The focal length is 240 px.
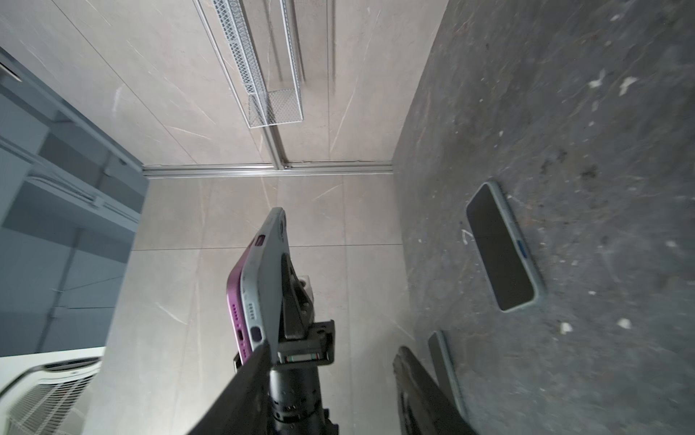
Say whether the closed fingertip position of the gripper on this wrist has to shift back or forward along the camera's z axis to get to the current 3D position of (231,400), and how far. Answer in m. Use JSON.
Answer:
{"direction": "back", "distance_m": 0.028}

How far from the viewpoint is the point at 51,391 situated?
5.032ft

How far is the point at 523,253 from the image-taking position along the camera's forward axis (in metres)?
0.271

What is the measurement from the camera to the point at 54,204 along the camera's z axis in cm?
206.8

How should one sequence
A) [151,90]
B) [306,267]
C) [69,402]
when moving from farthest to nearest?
1. [69,402]
2. [306,267]
3. [151,90]

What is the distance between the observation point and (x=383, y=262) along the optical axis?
2.694 feet

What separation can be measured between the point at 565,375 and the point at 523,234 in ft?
0.431

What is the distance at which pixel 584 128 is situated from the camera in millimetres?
211

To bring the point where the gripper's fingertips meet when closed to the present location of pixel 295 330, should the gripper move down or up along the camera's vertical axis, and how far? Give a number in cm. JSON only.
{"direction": "down", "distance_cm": 5.1}

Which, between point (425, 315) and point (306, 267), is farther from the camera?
point (306, 267)

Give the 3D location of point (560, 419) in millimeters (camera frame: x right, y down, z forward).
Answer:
(225, 185, 239)

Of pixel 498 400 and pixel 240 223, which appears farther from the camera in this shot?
pixel 240 223

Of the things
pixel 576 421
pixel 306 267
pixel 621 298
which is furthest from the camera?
pixel 306 267

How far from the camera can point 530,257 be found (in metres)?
0.269

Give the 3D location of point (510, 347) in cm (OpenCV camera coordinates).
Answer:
(22.3, 15.2, 30.5)

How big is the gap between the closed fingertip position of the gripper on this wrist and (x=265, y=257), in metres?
0.102

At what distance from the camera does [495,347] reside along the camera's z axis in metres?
0.334

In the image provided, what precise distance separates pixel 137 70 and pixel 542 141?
794 mm

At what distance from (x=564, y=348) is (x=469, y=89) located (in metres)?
0.339

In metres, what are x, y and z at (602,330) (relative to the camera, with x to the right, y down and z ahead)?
(0.223, 0.086, 0.201)

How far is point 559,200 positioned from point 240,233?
833 millimetres

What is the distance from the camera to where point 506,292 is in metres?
0.295

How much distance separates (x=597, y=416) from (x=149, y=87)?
927mm

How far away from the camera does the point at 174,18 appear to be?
480mm

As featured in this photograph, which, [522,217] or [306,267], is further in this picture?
[306,267]

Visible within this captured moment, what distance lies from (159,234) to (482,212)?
0.976m

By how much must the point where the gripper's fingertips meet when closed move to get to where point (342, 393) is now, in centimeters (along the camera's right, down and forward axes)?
(3.1, 41.7, 59.7)
